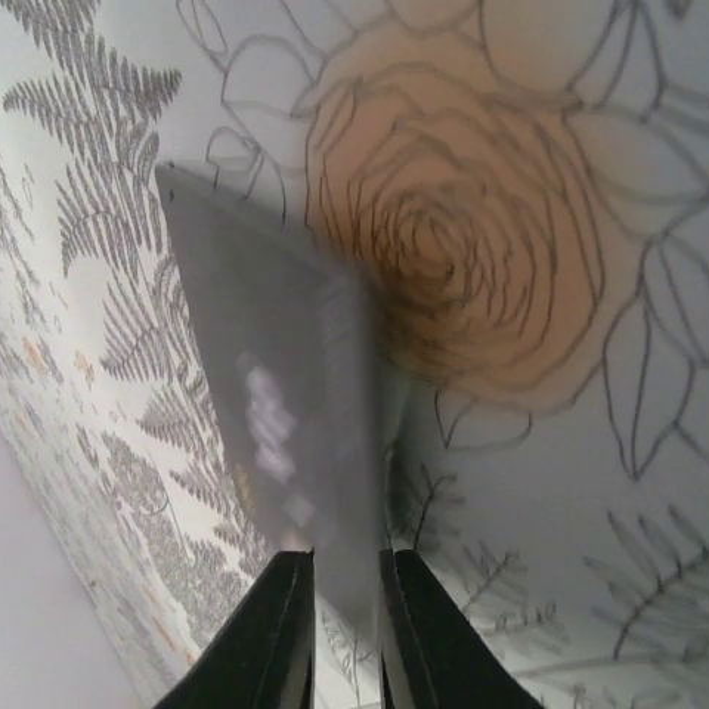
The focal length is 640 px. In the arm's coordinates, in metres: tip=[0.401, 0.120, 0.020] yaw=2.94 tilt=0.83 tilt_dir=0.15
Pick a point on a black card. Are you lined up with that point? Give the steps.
Black card: pixel (281, 306)
Where the gripper would land if lowered straight down: (405, 541)
Offset right in the image ≈ -0.024 m
Offset up in the image ≈ 0.035 m
Image right, in the arm's axes = (cos(yaw), sin(yaw)) = (cos(2.94), sin(2.94)) = (-0.980, 0.200)
Image up, in the arm's axes = (-sin(yaw), cos(yaw)) = (-0.200, -0.980)
Move = offset right × image right + offset up × image up = -0.024 × (-0.980, 0.200) + 0.035 × (-0.200, -0.980) = (0.017, -0.039) m
New position = tip + move = (0.401, 0.120) + (0.017, -0.039) = (0.418, 0.081) m
Length of the move = √(0.017² + (-0.039)²) = 0.043 m
Lined up (within 0.02 m)? 0.043 ≥ 0.02, so no
